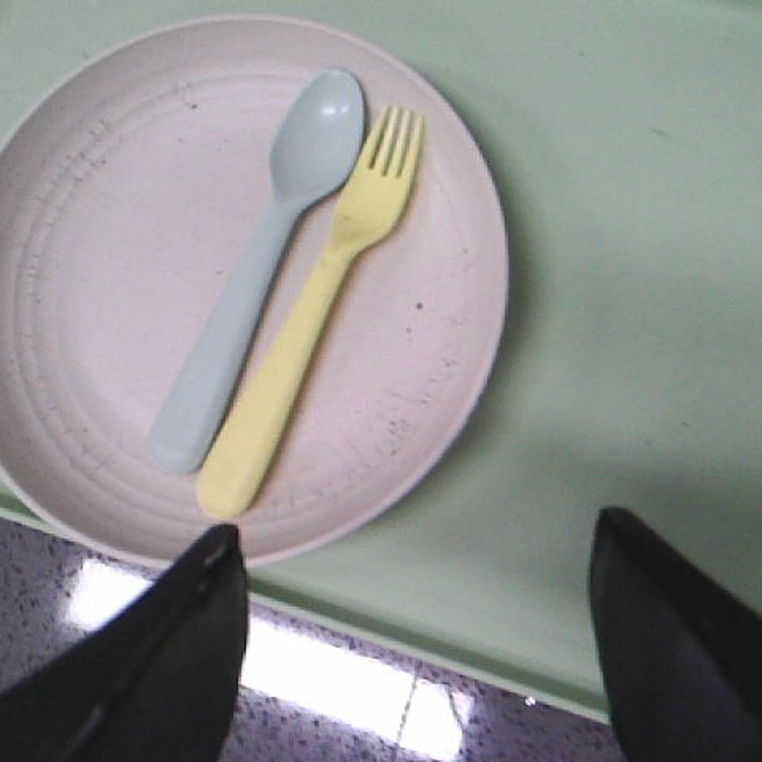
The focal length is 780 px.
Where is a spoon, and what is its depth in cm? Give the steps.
Pixel: (315, 150)
Edges: (157, 464), (352, 75)
Size in the image = √((352 − 157)² + (464 − 75)²) = 435 px
Actual size ≈ 15.7 cm
Distance = focal length × actual size ÷ size in the image = 780 × 15.7 ÷ 435 = 28.2 cm
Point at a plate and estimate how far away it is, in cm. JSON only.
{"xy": [118, 207], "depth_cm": 30.2}
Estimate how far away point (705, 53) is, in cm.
29.6
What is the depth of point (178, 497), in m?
0.270
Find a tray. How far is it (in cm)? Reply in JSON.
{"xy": [699, 157], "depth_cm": 28.8}
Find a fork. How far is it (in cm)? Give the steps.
Pixel: (372, 205)
Edges: (213, 516), (415, 113)
Size in the image = √((415 − 213)² + (516 − 113)²) = 451 px
Actual size ≈ 16.0 cm
Distance = focal length × actual size ÷ size in the image = 780 × 16.0 ÷ 451 = 27.7 cm
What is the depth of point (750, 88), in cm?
29.2
